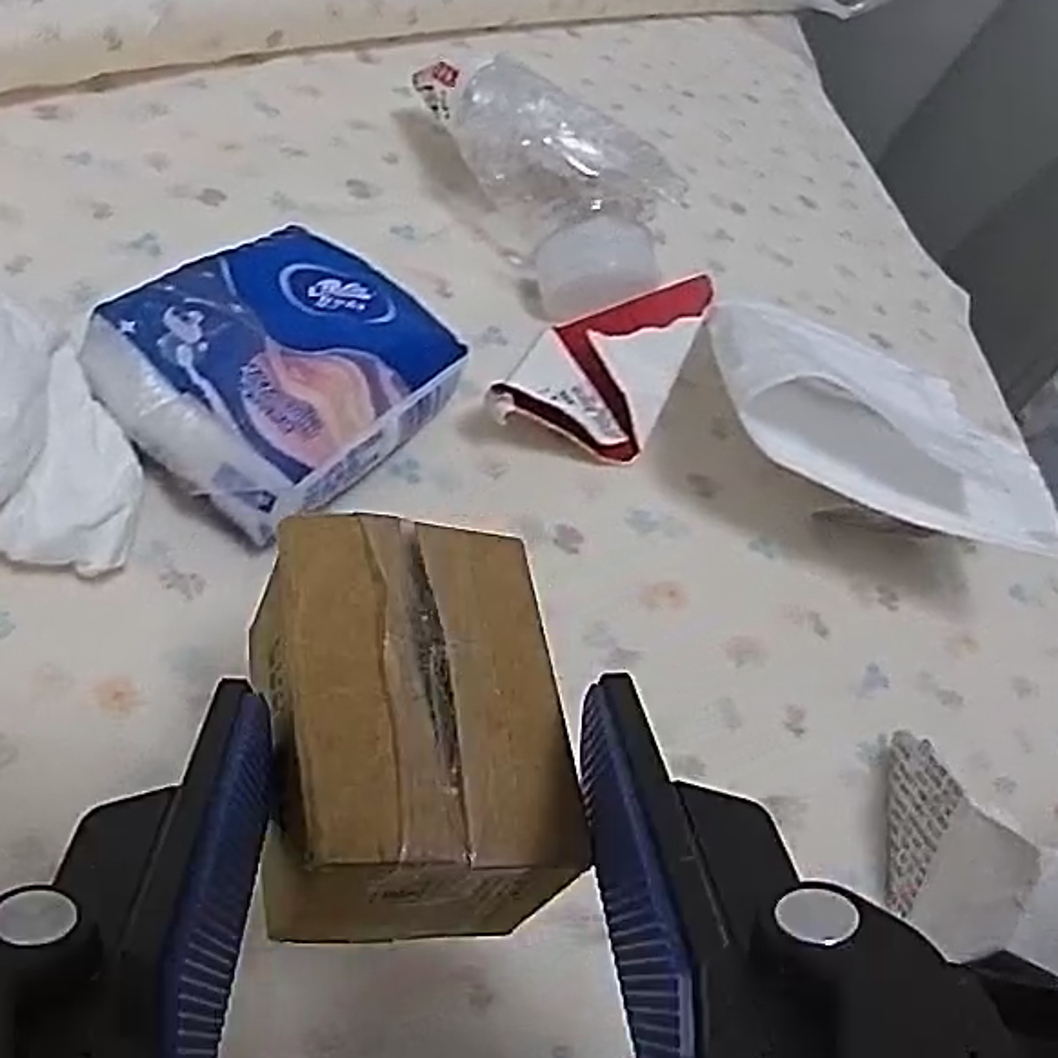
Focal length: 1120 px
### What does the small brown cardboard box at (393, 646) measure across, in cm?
Around 3.2cm, I'd say.

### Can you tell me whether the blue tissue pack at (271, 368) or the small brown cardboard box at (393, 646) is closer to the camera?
The small brown cardboard box sits closer.

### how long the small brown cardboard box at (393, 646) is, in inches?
Roughly 1.9in at its longest.

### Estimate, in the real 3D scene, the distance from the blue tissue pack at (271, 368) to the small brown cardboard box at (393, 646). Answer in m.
Around 0.097m, point to point.

